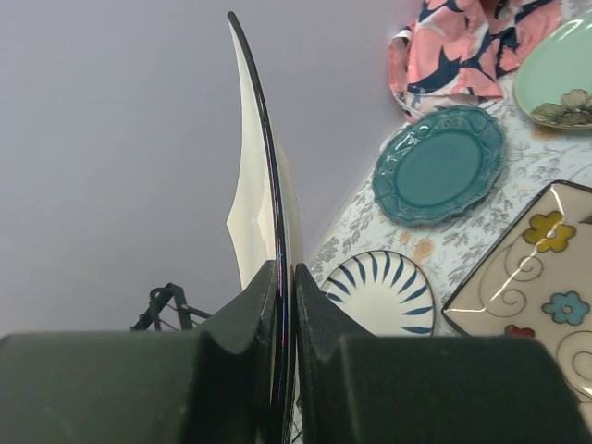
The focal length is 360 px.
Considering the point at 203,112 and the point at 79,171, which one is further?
the point at 203,112

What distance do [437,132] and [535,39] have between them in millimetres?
179

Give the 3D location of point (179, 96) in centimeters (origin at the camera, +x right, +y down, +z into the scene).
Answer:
(-14.8, -17.6, 49.3)

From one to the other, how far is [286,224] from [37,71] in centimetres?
44.4

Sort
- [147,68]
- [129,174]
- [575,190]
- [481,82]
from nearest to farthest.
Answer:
1. [575,190]
2. [147,68]
3. [129,174]
4. [481,82]

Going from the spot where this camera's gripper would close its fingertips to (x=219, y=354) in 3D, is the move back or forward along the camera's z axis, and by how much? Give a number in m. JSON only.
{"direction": "back", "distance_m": 0.107}

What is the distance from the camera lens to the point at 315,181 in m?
0.642

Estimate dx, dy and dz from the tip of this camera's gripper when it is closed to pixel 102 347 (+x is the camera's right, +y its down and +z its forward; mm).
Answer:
(-16, -7, -116)

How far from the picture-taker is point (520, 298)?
39.5 cm

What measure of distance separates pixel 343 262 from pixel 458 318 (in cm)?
19.9

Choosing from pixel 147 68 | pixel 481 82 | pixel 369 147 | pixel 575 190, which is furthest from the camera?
pixel 369 147

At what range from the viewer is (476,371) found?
0.031 m

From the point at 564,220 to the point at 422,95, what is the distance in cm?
30.1

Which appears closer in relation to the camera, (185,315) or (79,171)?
(185,315)

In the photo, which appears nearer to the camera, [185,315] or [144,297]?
[185,315]

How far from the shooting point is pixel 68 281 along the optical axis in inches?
19.97

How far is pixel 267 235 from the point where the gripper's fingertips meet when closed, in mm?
20

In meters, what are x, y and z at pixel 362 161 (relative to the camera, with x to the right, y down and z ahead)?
(0.136, -0.119, 0.674)

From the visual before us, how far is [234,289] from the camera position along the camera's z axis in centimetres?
63.8

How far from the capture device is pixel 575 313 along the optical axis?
0.356m

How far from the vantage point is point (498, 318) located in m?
0.400

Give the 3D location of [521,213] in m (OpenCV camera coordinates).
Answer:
(0.275, -0.014, 0.424)

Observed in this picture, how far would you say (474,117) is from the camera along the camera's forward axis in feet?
1.737

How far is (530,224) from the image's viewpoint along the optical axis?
0.416 metres

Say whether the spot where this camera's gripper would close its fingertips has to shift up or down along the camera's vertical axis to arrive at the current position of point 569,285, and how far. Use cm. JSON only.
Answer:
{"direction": "down", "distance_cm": 4.4}

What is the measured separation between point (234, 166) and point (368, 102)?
10.61 inches

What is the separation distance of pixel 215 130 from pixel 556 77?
18.57 inches
